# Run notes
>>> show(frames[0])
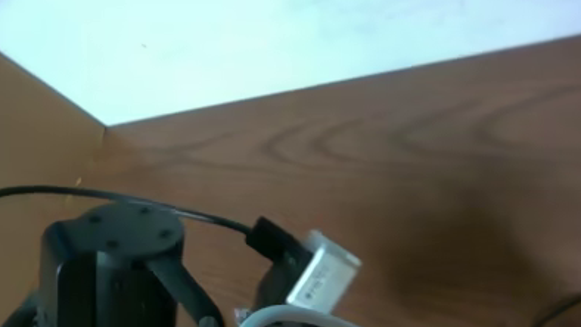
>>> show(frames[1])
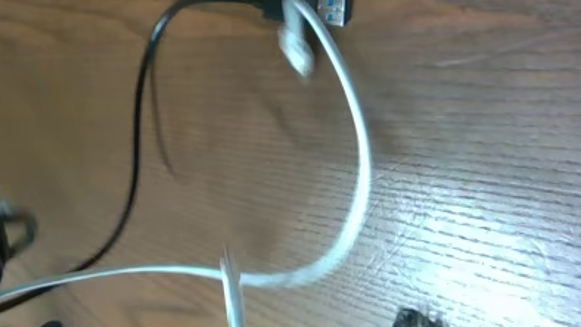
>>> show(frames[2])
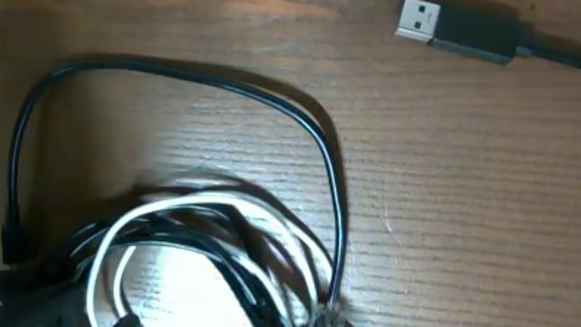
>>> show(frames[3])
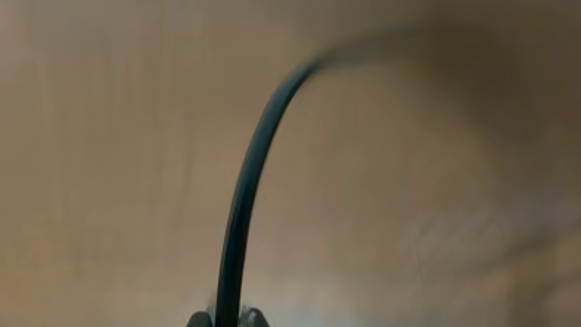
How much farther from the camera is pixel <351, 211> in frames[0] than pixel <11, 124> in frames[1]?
17.6 centimetres.

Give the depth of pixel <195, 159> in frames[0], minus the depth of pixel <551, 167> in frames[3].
51.2 centimetres.

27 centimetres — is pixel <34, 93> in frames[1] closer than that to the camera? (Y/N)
N.

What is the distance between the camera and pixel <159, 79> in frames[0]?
81.2 centimetres.

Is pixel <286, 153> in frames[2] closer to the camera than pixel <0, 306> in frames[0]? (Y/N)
Y.

